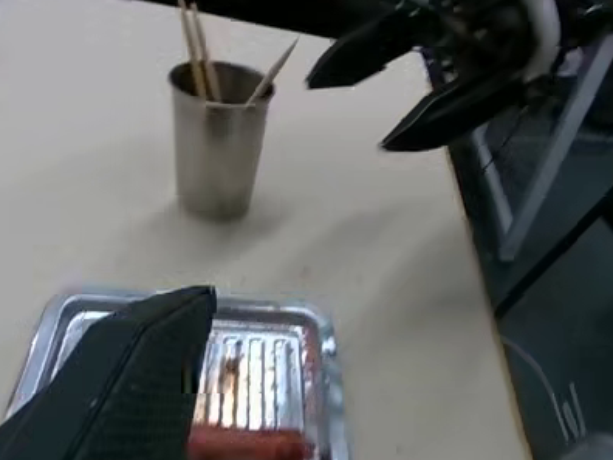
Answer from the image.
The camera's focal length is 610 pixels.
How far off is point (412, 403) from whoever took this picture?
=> 29.4 cm.
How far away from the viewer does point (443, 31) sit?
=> 31.9 cm.
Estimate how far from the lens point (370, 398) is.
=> 29.2 cm.
